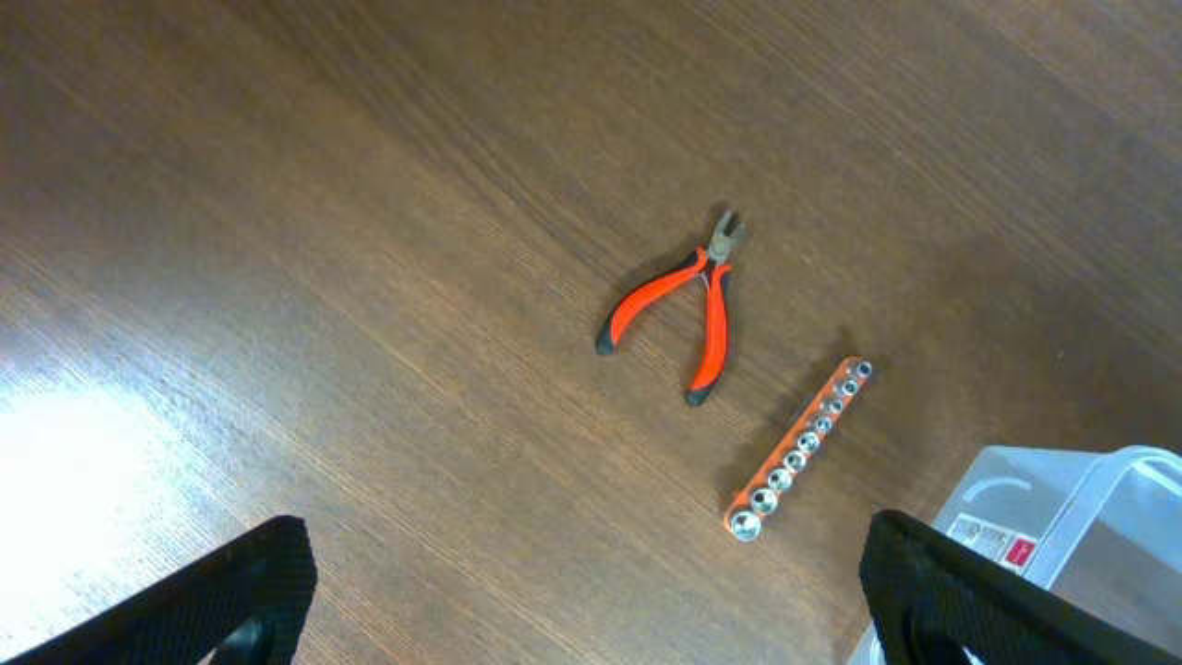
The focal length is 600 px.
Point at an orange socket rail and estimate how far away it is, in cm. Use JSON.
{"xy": [758, 499], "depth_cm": 32.7}
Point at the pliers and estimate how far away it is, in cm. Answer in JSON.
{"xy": [704, 265], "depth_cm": 34.2}
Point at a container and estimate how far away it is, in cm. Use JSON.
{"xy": [1064, 514], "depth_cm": 25.2}
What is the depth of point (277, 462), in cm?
33.6
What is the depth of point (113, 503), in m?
0.333
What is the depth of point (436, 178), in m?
0.349
